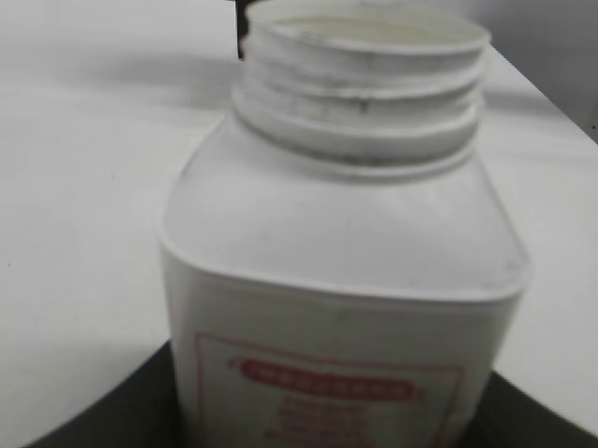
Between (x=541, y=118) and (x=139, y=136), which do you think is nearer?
(x=139, y=136)

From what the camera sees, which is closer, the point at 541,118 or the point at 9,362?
the point at 9,362

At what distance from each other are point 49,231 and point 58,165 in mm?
56

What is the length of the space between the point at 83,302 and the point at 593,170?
0.953 ft

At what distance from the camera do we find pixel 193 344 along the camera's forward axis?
0.321ft

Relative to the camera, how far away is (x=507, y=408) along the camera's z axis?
75mm

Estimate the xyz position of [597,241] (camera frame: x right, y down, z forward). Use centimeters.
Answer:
(14.3, 1.6, 22.2)

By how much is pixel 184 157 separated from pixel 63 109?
96 mm

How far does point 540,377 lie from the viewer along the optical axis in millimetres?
149

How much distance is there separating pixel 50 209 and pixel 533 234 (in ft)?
0.734

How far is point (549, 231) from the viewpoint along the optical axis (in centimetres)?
22.5

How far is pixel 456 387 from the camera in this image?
0.274 ft

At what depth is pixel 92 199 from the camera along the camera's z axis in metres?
0.215

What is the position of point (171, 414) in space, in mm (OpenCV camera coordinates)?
(-23, 37, 83)

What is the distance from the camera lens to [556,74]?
0.625 meters

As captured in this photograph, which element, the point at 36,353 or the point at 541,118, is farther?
the point at 541,118

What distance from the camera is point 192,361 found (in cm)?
9.2
